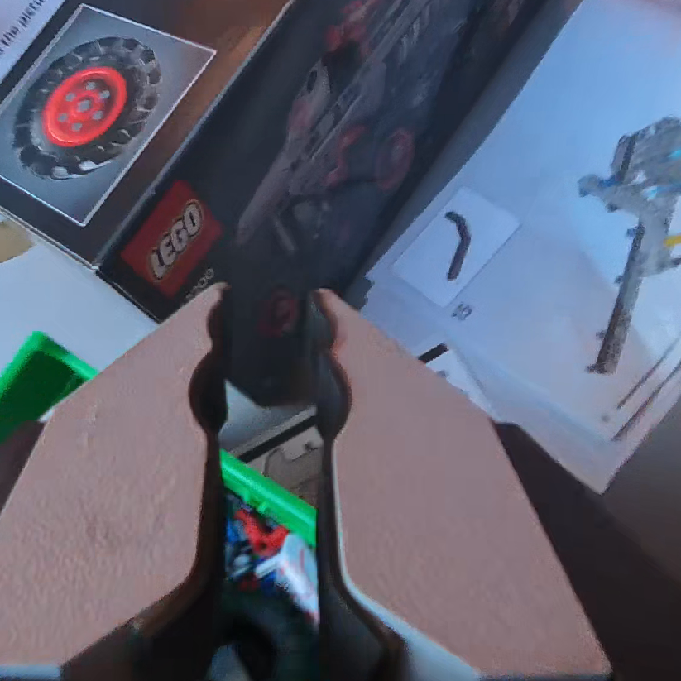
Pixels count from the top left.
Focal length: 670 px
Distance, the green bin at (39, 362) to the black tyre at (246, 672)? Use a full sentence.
The direct distance between the green bin at (39, 362) and the black tyre at (246, 672) works out to 13.8 centimeters.

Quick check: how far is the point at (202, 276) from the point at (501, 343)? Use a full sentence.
A string stretched from the point at (202, 276) to the point at (501, 343) would measure 13.6 centimeters.

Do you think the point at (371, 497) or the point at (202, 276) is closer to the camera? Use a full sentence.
Of the two, the point at (371, 497) and the point at (202, 276), the one nearest the camera is the point at (371, 497).

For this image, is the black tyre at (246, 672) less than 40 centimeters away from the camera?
Yes.

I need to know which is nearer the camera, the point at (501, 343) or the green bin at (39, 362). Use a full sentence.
Of the green bin at (39, 362) and the point at (501, 343), the one nearer the lens is the green bin at (39, 362).

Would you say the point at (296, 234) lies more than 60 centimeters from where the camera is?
No.

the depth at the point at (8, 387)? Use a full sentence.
From where the picture was taken, the point at (8, 387) is about 22.4 centimeters away.

